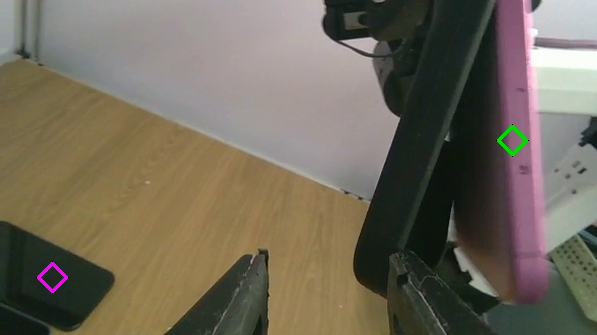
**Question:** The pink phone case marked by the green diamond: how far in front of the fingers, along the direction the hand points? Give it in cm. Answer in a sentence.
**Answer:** The gripper's remaining advance to be level with the pink phone case marked by the green diamond is 0.9 cm.

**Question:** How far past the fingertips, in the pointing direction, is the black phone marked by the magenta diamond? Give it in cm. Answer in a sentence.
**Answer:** Ignoring sideways offset, the black phone marked by the magenta diamond is ahead of the fingertips along the tool axis by 23.4 cm.

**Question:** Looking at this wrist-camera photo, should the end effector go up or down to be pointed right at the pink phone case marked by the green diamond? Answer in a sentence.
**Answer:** From the wrist cam's viewpoint, getting the tool on the pink phone case marked by the green diamond means going up.

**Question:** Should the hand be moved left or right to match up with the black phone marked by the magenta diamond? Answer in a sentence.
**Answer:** Compared with the jaws, the black phone marked by the magenta diamond is off to the left.

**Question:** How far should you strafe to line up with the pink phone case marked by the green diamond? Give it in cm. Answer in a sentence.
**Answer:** The side-to-side move that centers the gripper on the pink phone case marked by the green diamond is 4.2 cm right.

